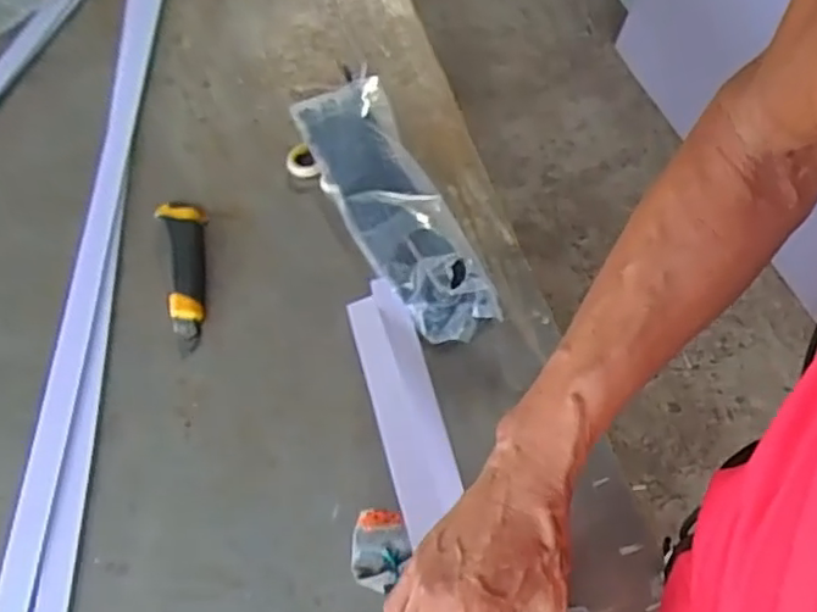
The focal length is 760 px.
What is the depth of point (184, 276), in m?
0.70
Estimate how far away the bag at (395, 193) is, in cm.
74.3
